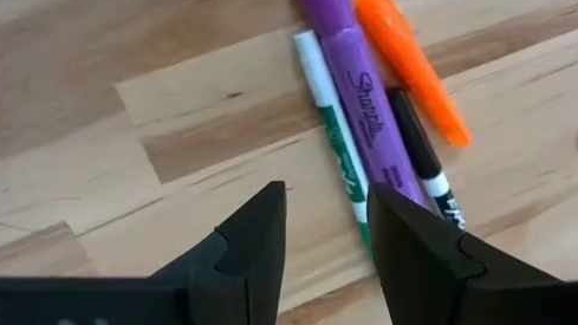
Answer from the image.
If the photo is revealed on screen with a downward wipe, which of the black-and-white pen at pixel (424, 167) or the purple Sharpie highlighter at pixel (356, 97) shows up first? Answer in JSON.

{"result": "the purple Sharpie highlighter"}

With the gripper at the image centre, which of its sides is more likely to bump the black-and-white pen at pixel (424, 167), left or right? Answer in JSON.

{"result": "right"}

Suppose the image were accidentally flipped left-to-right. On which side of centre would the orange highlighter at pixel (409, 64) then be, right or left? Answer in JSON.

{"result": "left"}

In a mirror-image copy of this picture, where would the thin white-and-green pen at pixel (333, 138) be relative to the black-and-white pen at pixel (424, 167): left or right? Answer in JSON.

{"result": "right"}

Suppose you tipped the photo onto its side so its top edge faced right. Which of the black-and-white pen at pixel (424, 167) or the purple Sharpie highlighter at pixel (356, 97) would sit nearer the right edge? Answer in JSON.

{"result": "the purple Sharpie highlighter"}

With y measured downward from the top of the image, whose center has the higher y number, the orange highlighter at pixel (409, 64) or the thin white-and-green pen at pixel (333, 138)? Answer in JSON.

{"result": "the thin white-and-green pen"}

